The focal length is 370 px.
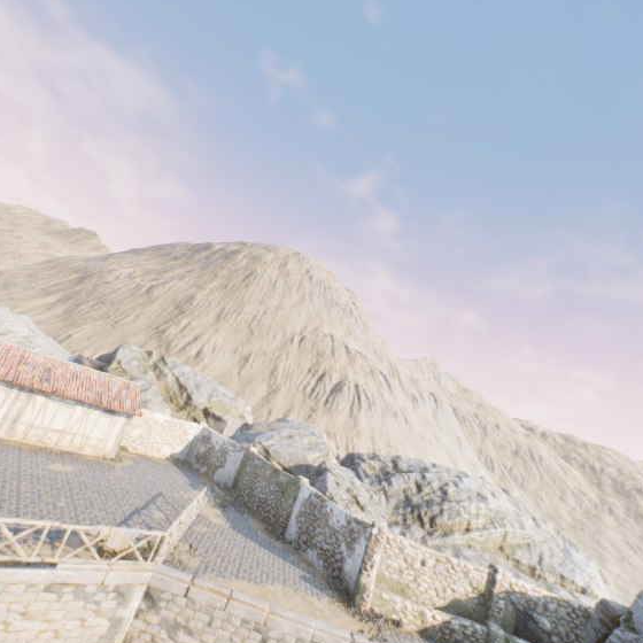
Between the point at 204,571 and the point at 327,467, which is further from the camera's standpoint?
the point at 327,467

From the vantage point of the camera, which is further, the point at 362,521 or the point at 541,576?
the point at 541,576

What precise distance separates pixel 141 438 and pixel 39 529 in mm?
14941

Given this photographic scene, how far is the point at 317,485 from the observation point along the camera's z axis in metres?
23.7

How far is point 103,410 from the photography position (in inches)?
915

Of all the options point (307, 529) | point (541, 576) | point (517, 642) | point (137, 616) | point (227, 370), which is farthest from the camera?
point (227, 370)

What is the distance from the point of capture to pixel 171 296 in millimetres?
69805

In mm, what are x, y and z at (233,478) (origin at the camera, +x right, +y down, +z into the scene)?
(-6271, 11214, 26777)

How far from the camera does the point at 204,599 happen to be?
42.9 feet

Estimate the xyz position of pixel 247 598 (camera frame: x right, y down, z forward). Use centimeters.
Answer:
(-261, 978, 1336)

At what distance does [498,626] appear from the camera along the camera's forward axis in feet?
53.5

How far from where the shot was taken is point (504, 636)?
52.9ft

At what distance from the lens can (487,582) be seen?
17296 millimetres

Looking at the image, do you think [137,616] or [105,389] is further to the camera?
[105,389]

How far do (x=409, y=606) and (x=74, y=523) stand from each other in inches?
550

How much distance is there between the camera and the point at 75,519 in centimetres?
1471

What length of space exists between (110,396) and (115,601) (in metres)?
13.8

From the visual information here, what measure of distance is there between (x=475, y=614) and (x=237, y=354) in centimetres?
4917

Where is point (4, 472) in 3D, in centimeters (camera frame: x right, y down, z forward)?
(-1383, 659, 1645)

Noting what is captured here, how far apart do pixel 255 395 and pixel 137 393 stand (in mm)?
28279

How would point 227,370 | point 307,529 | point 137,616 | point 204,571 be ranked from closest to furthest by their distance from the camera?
point 137,616, point 204,571, point 307,529, point 227,370

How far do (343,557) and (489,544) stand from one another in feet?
36.3

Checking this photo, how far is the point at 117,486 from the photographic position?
19.7m
